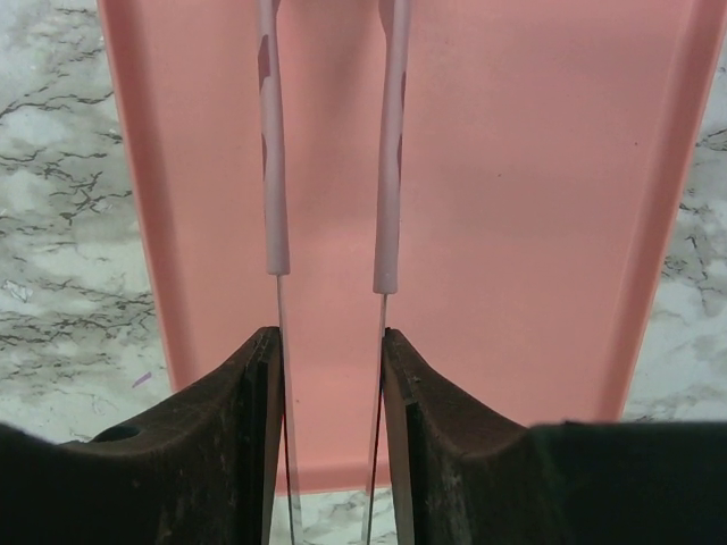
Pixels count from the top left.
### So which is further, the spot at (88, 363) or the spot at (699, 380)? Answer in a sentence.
The spot at (699, 380) is further away.

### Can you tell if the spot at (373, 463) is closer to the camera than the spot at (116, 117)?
no

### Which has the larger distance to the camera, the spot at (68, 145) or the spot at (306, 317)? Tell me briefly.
The spot at (306, 317).

